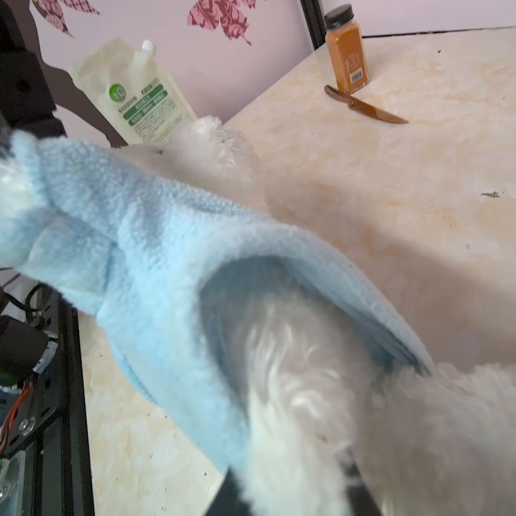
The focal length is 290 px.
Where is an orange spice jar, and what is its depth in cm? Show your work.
Pixel: (345, 45)
Opposite edges: (329, 52), (362, 45)
Size in pixels = sqrt((362 - 329)**2 + (52 - 45)**2) = 34 px
Physical size ~ 5.1 cm
Depth = focal length * physical size / size in pixels = 290 * 5.1 / 34 = 43.5 cm
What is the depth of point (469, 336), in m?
0.20
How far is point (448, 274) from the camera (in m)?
0.23
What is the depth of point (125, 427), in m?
0.27
